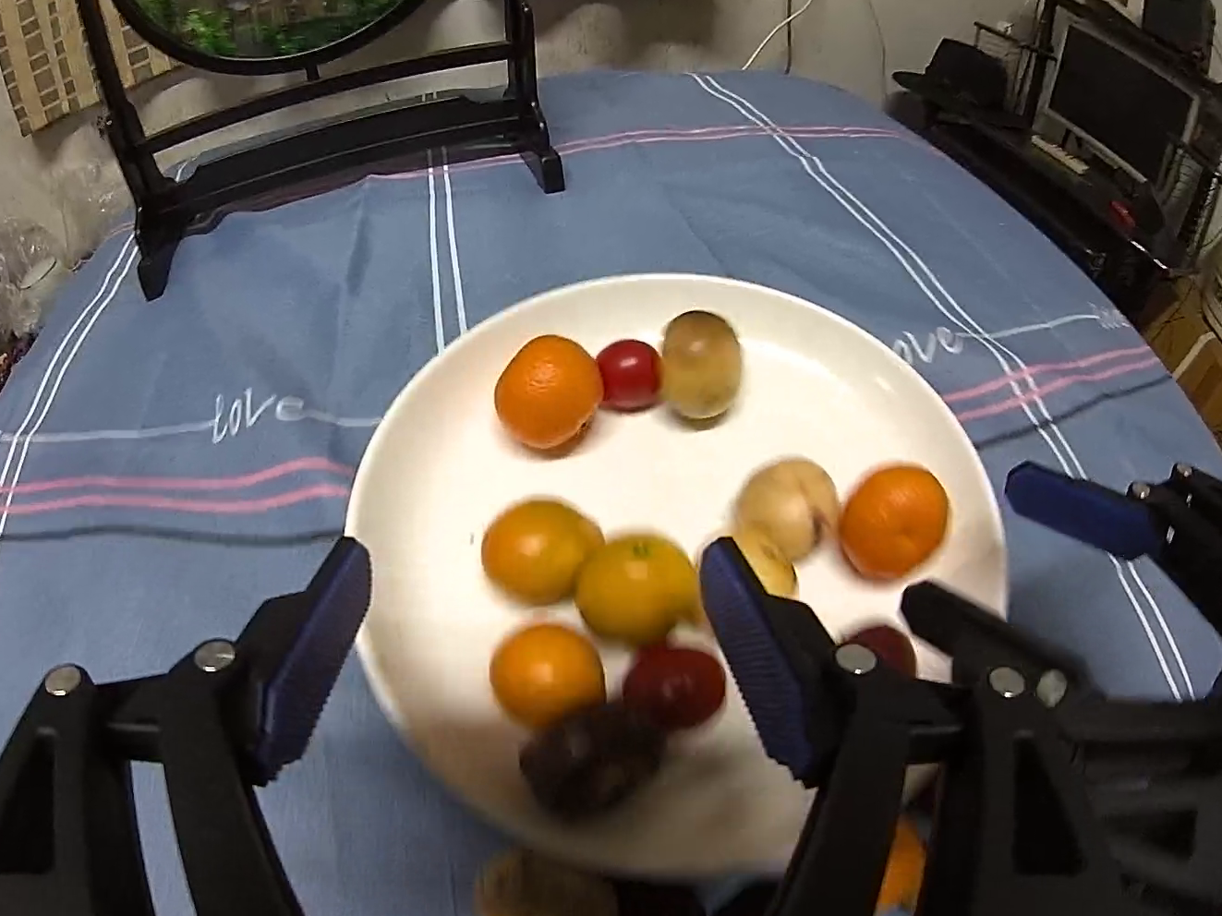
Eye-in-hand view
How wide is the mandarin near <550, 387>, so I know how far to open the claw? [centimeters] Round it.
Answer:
4 centimeters
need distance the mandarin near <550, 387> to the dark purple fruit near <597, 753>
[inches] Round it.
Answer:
5 inches
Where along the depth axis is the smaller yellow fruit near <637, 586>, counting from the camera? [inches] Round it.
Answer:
6 inches
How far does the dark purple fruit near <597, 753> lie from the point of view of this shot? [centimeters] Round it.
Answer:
13 centimeters
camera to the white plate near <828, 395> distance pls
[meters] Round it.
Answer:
0.25 meters
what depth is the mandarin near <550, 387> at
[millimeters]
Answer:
215 millimeters
